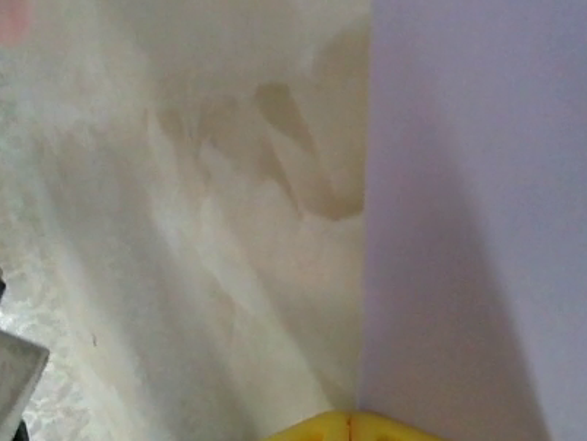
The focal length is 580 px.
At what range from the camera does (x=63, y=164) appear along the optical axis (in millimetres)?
179

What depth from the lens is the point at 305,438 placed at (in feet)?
0.267

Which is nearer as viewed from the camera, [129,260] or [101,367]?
[129,260]

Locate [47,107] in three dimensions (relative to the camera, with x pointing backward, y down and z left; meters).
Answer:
(-0.178, -0.034, 0.073)

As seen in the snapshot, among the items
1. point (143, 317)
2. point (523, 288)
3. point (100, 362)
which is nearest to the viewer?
point (523, 288)

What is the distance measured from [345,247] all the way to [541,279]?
31 millimetres

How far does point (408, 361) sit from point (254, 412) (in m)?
0.053

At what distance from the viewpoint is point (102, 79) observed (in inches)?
5.51

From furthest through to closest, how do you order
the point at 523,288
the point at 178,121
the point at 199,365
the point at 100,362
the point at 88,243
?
the point at 100,362, the point at 88,243, the point at 199,365, the point at 178,121, the point at 523,288

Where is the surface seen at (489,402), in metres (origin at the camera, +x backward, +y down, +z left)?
(-0.071, 0.023, -0.025)

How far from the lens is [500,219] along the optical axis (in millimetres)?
63

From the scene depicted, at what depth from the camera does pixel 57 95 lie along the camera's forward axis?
0.551 ft

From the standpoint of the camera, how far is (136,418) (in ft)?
0.626

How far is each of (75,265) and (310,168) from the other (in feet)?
0.446

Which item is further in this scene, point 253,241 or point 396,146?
point 253,241

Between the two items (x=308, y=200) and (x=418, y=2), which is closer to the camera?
(x=418, y=2)

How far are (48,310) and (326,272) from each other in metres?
0.192

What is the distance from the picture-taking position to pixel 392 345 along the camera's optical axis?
0.083 metres

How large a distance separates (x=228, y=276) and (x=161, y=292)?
3.6 cm

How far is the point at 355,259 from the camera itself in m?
0.084

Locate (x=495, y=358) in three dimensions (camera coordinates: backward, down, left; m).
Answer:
(-0.068, 0.017, -0.025)

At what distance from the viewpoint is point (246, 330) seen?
11.6 centimetres

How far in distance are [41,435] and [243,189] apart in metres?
0.278
